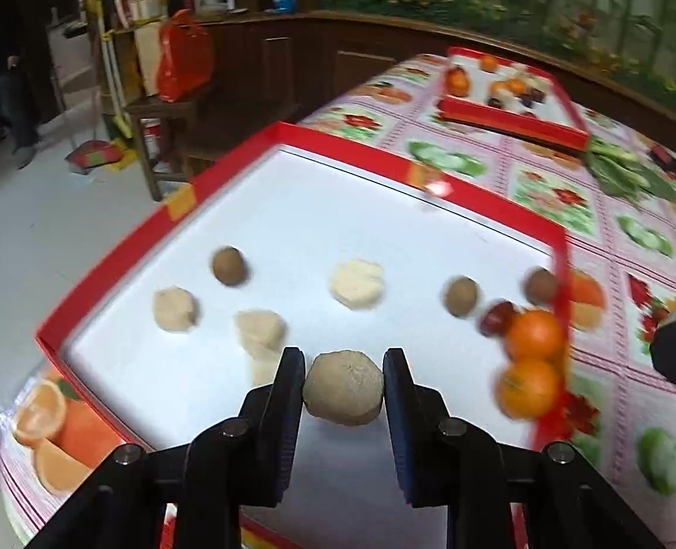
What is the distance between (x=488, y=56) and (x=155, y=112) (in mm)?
1163

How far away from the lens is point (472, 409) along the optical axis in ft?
0.552

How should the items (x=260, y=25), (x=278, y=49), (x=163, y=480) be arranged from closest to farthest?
(x=163, y=480)
(x=260, y=25)
(x=278, y=49)

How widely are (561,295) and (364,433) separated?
152 mm

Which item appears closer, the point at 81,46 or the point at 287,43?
the point at 287,43

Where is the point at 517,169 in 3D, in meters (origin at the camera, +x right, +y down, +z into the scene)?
(0.191, -0.111, 0.342)

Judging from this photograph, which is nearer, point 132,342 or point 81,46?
point 132,342

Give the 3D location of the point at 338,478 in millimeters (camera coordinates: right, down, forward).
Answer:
(0, 91, 145)

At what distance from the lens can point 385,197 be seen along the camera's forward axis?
0.921 ft

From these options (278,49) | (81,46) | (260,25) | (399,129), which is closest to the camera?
(399,129)

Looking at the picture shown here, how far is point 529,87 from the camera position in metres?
0.477

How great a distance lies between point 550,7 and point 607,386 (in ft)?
4.354

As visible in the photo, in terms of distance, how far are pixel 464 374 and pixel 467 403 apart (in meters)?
0.017

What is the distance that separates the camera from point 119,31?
1.207 m

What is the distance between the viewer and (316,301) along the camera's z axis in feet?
0.684

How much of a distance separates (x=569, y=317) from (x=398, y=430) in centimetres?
15.7

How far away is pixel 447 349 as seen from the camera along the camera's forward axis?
0.192 m

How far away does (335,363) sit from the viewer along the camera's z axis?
0.114 metres

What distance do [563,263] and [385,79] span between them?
392mm

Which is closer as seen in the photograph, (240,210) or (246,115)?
(240,210)

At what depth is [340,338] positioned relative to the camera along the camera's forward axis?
7.58 inches

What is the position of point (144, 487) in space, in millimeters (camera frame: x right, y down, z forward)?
(-41, 45, 59)

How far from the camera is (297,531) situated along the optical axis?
0.127 meters
